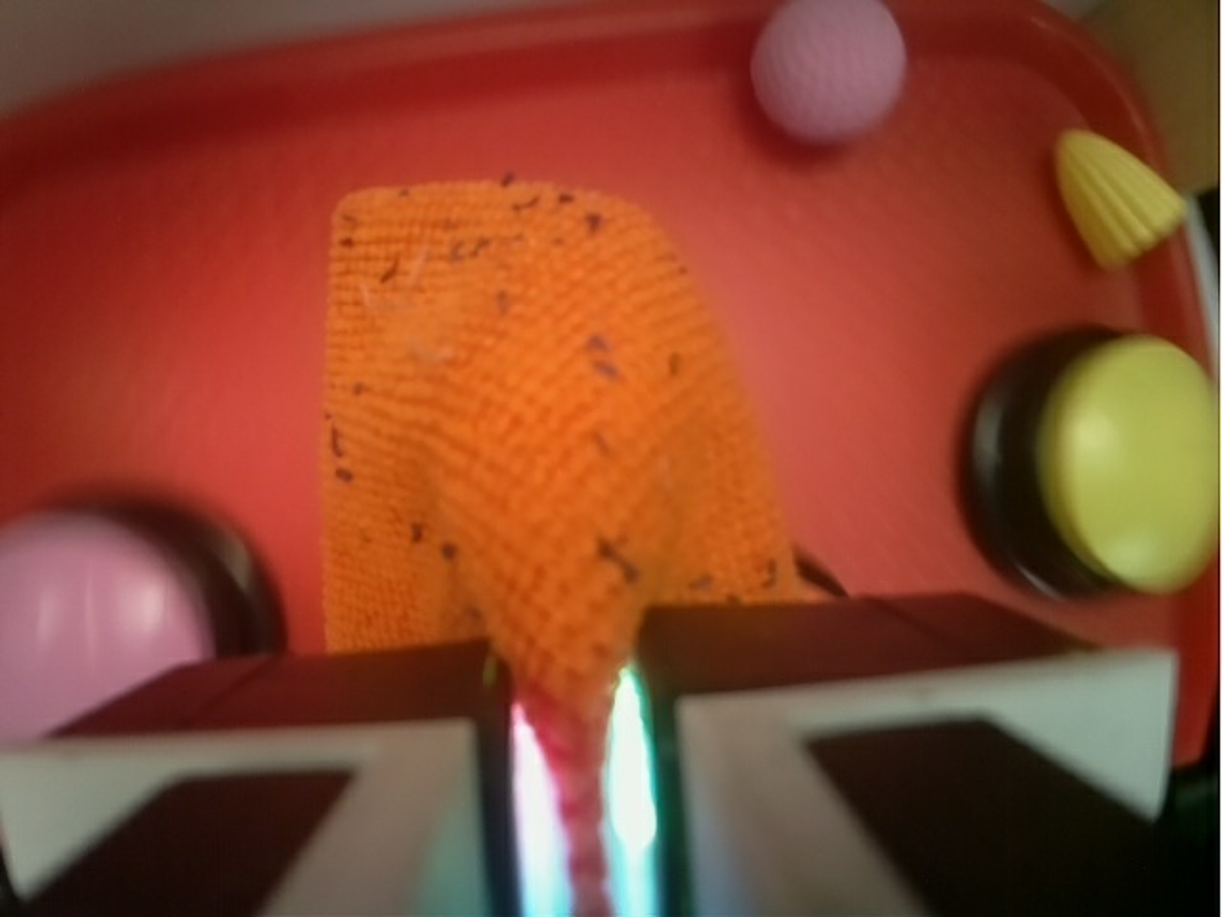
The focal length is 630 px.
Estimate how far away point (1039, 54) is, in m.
0.194
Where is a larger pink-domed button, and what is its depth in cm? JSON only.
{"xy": [75, 610], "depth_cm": 14.1}
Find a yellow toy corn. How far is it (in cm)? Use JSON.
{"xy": [1114, 193], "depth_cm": 17.8}
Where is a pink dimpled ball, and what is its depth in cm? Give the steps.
Position in the image: (829, 62)
Endpoints: (751, 72), (905, 72)
Apparent size = 905 - 751 = 154 px
True size: about 4.0 cm
Depth = focal length * true size / apparent size = 630 * 4.0 / 154 = 16.4 cm
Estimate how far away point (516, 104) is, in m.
0.180
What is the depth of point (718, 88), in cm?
18.6
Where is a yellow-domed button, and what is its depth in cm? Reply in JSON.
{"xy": [1125, 459], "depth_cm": 16.2}
